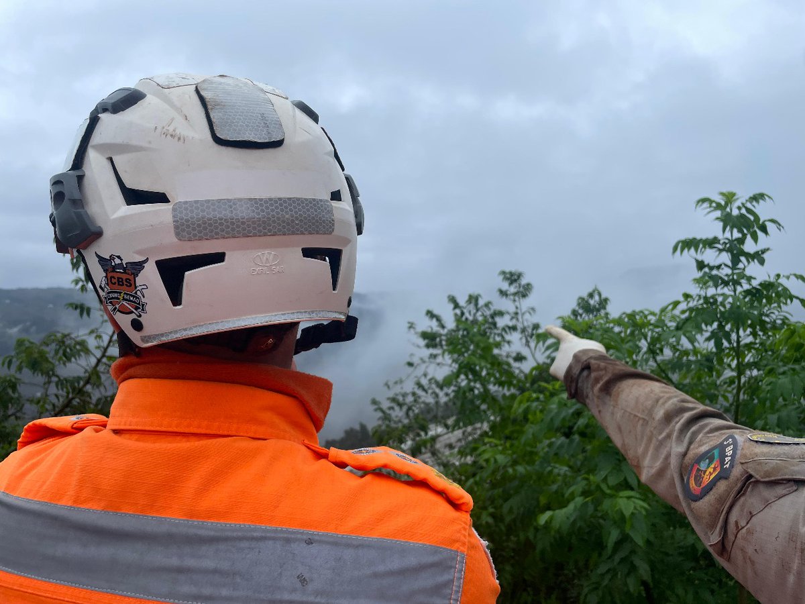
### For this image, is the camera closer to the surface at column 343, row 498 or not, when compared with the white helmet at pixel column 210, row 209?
Yes

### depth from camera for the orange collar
It's about 28.7 in away.

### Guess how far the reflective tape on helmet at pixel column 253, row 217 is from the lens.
It's about 31.4 in away.

